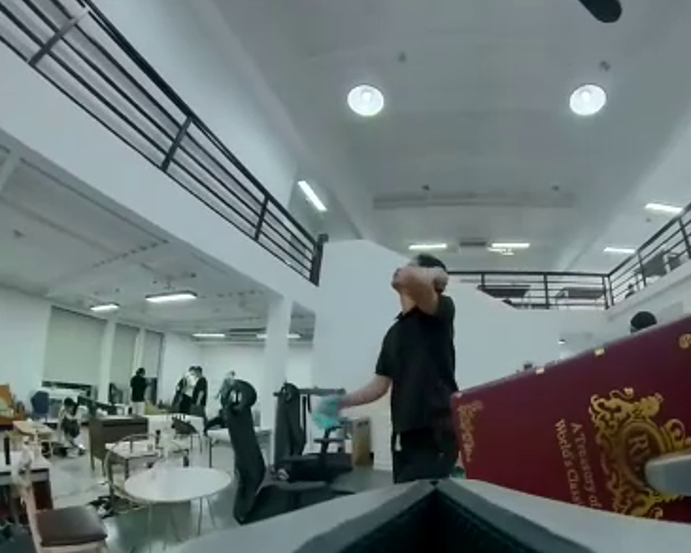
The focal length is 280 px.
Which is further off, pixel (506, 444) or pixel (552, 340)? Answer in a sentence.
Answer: That's pixel (552, 340).
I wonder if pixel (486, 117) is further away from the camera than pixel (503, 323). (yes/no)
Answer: yes
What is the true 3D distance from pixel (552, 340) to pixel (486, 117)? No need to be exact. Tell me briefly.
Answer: approx 3.9 m
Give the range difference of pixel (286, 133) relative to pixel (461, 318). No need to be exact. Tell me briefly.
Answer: Roughly 0.8 m.
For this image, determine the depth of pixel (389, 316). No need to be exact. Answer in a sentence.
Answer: It's roughly 4.2 m from the lens.
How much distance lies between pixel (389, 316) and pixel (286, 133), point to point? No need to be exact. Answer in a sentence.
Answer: It comes to 3.3 m.
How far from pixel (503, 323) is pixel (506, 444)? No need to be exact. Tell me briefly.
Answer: Just about 4.1 m.
